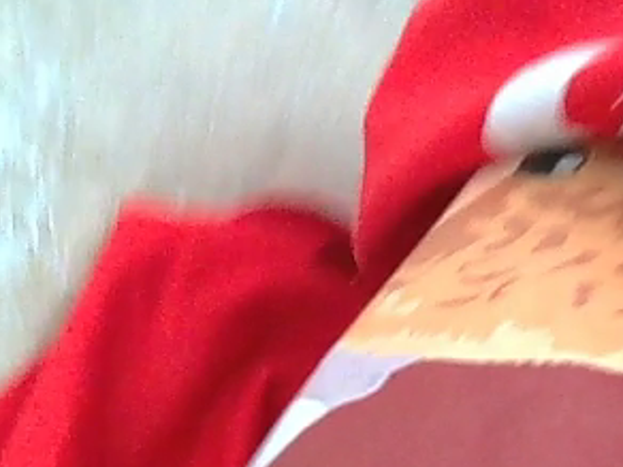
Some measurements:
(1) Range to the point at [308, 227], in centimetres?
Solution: 23.0 cm
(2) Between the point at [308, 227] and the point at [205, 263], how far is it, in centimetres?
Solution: 3.4 cm
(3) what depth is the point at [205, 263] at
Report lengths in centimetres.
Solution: 20.8 cm
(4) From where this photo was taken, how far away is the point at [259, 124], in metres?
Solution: 0.245 m
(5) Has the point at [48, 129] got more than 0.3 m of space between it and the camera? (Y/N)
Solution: N
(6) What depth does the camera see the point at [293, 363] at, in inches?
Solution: 8.5 in
